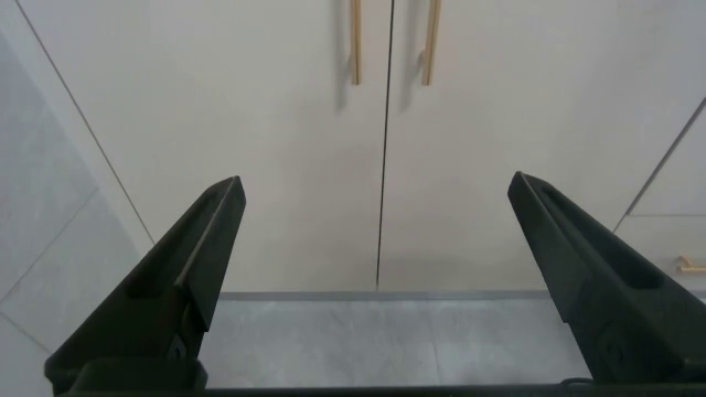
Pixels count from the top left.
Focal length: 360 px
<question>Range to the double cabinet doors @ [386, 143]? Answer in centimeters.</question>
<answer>Maybe 48.2 centimeters.</answer>
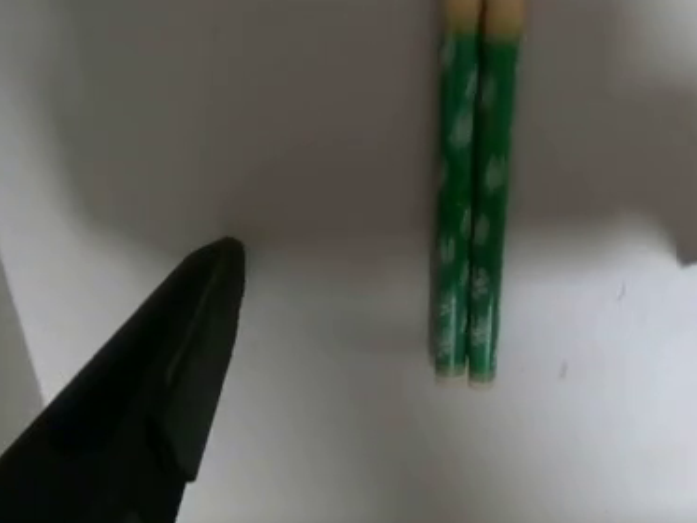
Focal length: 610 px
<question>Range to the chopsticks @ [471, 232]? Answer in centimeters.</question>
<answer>Maybe 12.4 centimeters.</answer>
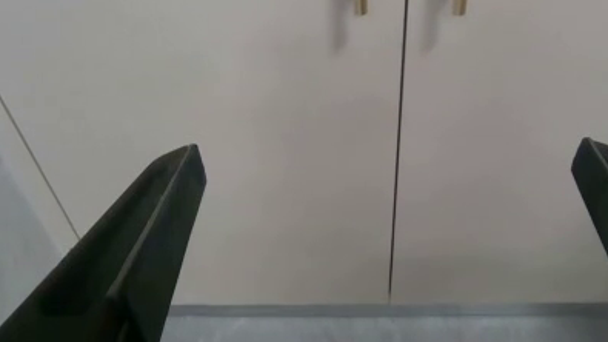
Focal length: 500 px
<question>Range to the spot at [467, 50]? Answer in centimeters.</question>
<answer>Maybe 43.8 centimeters.</answer>
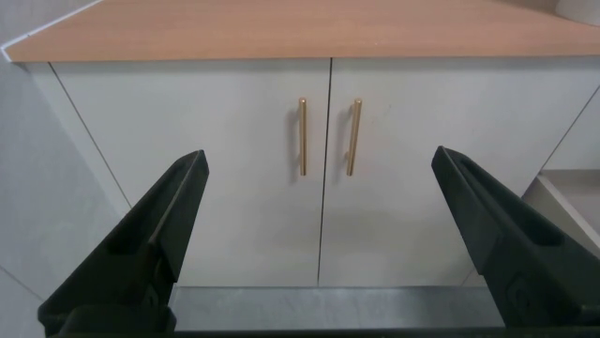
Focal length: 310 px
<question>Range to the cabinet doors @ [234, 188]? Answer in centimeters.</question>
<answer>Maybe 57.6 centimeters.</answer>
